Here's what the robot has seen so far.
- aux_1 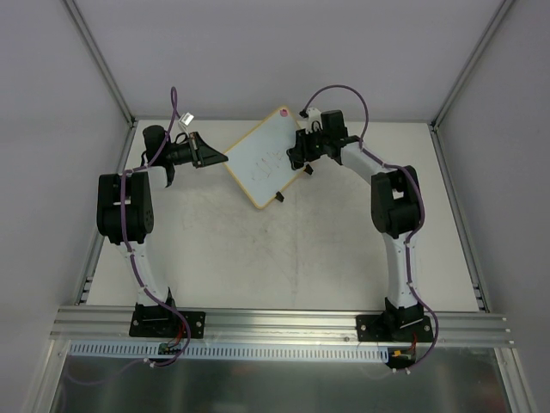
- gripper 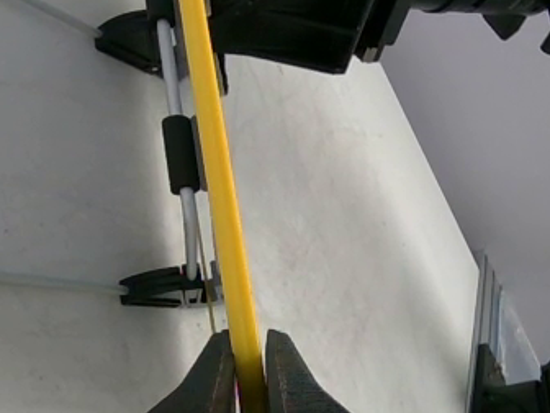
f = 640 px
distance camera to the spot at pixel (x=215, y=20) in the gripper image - 315 mm
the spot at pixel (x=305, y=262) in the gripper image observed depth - 495 mm
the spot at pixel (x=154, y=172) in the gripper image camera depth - 381 mm
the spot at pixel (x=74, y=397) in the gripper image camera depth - 280 mm
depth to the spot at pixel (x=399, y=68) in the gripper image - 889 mm
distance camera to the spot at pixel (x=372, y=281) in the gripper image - 592 mm
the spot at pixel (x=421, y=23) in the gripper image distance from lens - 857 mm
